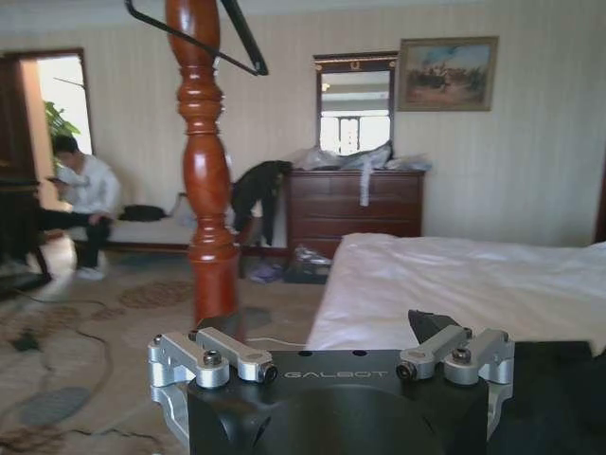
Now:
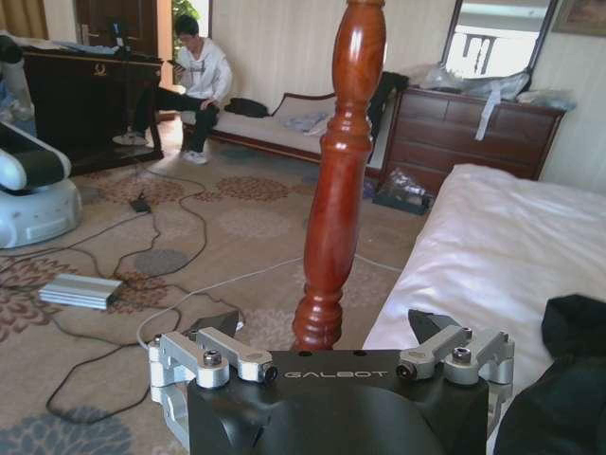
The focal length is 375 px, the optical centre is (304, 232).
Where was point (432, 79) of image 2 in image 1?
[312, 160]
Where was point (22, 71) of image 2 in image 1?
out of view
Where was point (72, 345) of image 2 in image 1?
out of view
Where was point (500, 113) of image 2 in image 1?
[375, 180]
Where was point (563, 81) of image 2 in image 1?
[417, 147]
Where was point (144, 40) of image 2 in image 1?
[17, 163]
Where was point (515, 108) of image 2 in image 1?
[386, 174]
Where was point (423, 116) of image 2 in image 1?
[312, 193]
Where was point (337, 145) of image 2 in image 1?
[204, 258]
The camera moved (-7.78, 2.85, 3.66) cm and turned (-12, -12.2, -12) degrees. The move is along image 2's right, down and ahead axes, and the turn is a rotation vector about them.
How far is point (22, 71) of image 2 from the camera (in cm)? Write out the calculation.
In image 1: out of view, so can't triangulate
Estimated depth ≈ 187.3 cm
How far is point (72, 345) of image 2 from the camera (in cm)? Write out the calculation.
In image 1: out of view, so can't triangulate
Estimated depth ≈ 123.1 cm
